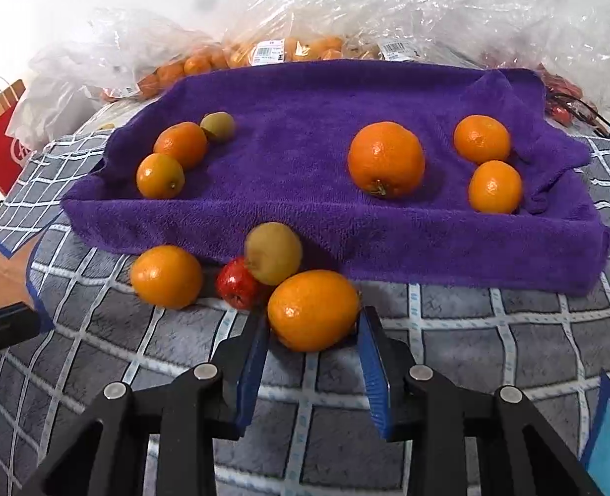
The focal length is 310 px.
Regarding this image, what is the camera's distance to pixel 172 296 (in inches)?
5.19

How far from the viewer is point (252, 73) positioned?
0.27 metres

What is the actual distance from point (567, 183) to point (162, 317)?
238 millimetres

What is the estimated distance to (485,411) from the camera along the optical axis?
6.2 centimetres

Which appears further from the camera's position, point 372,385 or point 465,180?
point 465,180

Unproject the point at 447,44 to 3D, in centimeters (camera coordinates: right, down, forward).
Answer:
(15.3, -21.8, 25.0)

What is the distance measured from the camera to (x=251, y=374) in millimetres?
84

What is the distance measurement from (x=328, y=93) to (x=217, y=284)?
215mm

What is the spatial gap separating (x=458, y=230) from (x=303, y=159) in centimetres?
12.1

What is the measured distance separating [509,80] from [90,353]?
15.60 inches

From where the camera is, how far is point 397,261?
0.432 ft

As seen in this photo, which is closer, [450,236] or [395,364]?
[395,364]

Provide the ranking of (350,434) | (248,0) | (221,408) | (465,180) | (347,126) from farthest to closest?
1. (248,0)
2. (347,126)
3. (465,180)
4. (350,434)
5. (221,408)

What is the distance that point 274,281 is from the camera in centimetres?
12.6

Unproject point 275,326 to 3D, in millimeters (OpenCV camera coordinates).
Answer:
(-11, 30, 115)

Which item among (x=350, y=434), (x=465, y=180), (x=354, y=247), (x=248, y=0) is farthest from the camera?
(x=248, y=0)

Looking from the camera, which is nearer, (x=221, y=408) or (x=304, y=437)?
(x=221, y=408)

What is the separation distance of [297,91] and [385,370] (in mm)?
266

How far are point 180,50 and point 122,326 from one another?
375mm

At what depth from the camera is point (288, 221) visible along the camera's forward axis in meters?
0.13

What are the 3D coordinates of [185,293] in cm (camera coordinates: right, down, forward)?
(-5.6, 2.2, 13.4)

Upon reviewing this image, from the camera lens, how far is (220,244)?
143 mm

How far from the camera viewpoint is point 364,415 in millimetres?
104
